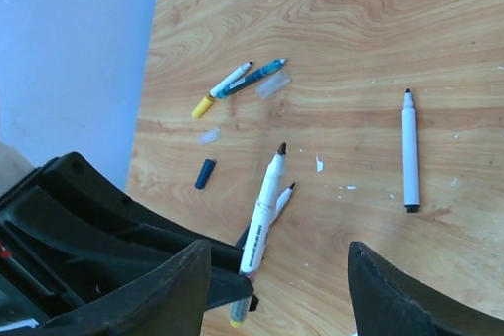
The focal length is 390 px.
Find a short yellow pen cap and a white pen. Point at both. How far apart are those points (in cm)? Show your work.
Short yellow pen cap: at (206, 103), depth ≈ 48.6 cm
White pen: at (409, 125), depth ≈ 26.2 cm
Gap across the image ≈ 19.4 cm
Depth gap = 48.6 - 26.2 = 22.4 cm
Distance = √(gap across the image² + depth gap²) = √(19.4² + 22.4²) = 29.6 cm
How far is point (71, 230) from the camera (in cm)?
18.3
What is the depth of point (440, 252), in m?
0.243
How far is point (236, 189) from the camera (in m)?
0.428
